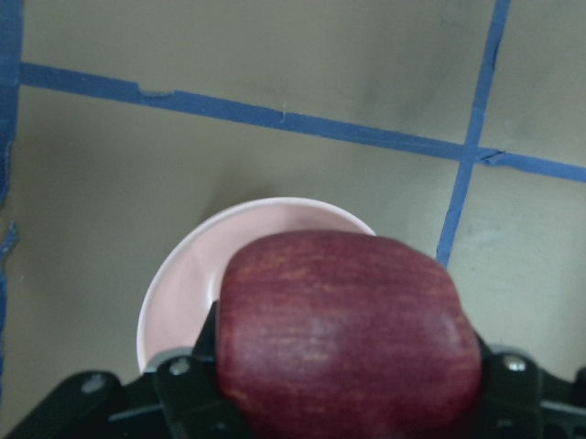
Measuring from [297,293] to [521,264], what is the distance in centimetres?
22.8

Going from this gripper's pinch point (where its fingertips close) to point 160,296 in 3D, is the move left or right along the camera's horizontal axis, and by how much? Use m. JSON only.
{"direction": "left", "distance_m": 0.073}

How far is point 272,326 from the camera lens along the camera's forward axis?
0.360ft

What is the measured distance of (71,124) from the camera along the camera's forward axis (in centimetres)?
19.8

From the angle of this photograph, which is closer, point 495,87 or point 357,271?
point 357,271

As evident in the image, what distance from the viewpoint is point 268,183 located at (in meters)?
0.23

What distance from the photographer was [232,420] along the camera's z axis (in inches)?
3.23

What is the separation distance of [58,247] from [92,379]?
131 mm

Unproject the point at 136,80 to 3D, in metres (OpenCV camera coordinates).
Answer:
(-0.077, -0.064, 0.201)

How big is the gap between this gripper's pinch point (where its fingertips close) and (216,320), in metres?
0.05

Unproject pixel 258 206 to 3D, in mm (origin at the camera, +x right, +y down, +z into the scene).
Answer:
(-19, -5, 200)

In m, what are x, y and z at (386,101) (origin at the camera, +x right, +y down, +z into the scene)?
(0.048, -0.064, 0.236)

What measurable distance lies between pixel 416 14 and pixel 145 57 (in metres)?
0.14

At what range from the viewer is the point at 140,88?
20.2 centimetres

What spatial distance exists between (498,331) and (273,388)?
24.5 cm

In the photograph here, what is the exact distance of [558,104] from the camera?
0.27m

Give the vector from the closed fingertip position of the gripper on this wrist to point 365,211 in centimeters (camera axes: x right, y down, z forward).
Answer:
(2.6, -4.2, 8.8)

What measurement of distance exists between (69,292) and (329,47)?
0.18m

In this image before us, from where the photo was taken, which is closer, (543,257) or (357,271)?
(357,271)

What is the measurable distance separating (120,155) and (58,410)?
0.14 metres

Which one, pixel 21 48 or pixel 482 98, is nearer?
pixel 21 48

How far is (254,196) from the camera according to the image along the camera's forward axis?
0.23 m

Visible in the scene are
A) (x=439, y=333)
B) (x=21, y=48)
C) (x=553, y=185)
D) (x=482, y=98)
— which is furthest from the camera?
(x=553, y=185)

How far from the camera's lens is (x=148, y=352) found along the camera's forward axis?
182 millimetres

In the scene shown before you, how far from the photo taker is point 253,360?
10.6cm

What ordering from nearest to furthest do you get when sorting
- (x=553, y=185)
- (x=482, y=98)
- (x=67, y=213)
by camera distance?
(x=67, y=213)
(x=482, y=98)
(x=553, y=185)

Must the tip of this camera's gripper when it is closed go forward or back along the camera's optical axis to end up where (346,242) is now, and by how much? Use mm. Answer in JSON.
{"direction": "back", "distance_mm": 30}
